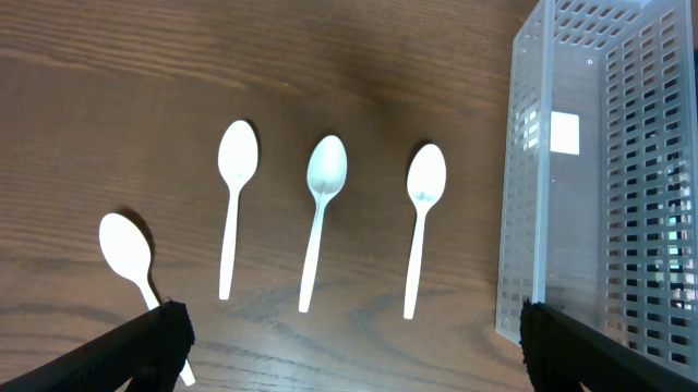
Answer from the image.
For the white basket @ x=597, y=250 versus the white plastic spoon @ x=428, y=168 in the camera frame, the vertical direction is down.
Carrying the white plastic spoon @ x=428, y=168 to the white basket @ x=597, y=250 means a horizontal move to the right in the frame.
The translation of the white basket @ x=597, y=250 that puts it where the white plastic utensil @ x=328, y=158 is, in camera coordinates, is 27 centimetres left, 9 centimetres up and 1 centimetre back.
